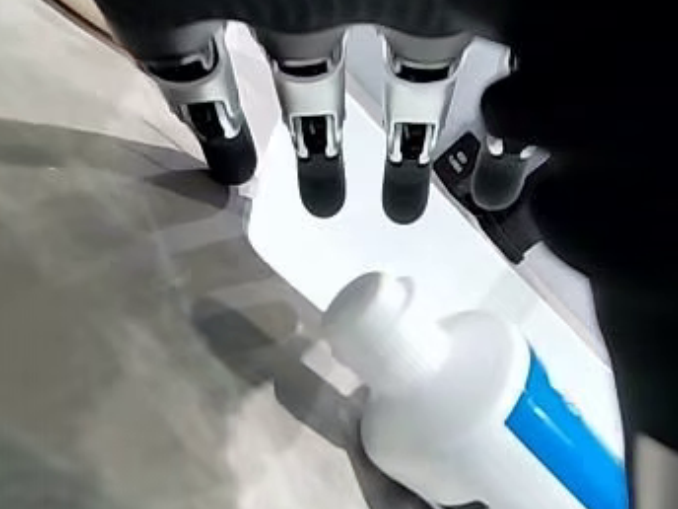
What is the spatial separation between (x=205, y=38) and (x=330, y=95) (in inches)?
1.86

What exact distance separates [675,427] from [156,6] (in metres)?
0.092

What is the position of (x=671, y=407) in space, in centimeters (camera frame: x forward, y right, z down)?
(6.1, 3.4, 1.6)

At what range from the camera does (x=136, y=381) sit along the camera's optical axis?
128 millimetres

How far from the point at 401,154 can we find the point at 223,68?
58mm

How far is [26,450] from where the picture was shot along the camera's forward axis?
0.104 meters

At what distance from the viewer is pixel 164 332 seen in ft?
0.460

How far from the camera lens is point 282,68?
0.150 metres

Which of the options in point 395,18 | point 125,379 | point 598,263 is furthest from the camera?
point 125,379

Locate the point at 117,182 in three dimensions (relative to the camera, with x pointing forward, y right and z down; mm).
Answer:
(156, -54, -17)

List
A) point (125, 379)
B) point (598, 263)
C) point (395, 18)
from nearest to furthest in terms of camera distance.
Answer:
point (598, 263)
point (395, 18)
point (125, 379)

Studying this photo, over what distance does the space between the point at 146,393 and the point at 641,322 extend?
0.100 metres

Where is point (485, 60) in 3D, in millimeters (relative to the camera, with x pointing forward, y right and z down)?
(565, 133, -175)

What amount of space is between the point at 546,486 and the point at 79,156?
0.142 m

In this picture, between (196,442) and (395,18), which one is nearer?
(395,18)

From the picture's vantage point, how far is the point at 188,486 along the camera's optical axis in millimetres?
121

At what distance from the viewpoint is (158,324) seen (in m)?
0.141

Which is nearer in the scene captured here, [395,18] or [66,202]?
[395,18]

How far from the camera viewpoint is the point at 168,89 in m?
0.151

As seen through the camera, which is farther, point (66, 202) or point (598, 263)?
point (66, 202)

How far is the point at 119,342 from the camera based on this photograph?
13.1 centimetres

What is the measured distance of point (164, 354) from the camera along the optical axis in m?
0.137
